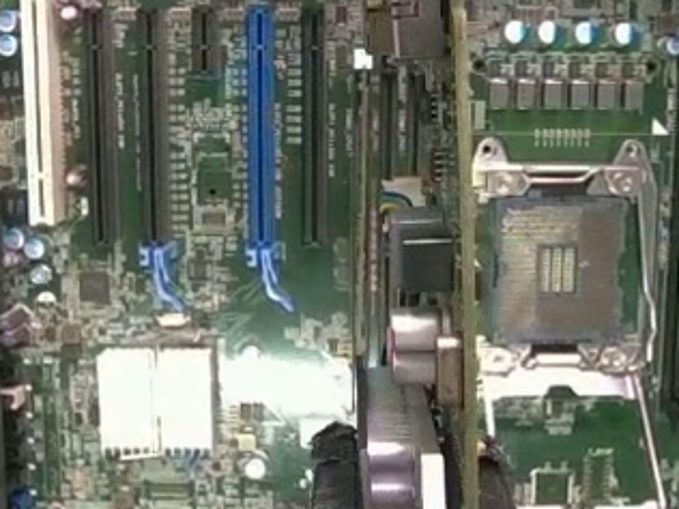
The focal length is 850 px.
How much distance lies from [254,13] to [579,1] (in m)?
0.122

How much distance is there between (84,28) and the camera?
315 millimetres

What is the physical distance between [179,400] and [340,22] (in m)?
0.160

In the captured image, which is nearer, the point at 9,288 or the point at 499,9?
the point at 499,9

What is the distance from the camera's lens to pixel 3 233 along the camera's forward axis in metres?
0.330

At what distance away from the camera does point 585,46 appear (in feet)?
1.035

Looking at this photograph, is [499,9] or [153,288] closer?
[499,9]

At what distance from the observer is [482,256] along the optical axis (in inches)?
13.02

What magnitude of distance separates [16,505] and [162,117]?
0.168 metres

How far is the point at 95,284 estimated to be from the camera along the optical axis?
336 millimetres

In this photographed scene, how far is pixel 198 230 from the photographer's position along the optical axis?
33.2 cm

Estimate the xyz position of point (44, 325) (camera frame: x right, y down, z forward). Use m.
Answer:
(-0.117, 0.028, 0.340)

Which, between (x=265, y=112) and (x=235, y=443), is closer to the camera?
(x=265, y=112)

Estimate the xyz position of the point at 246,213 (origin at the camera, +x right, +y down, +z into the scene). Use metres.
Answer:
(-0.036, -0.016, 0.330)

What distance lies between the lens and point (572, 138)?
0.323m

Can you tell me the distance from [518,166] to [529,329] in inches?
2.56

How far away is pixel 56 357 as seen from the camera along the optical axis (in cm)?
34.2
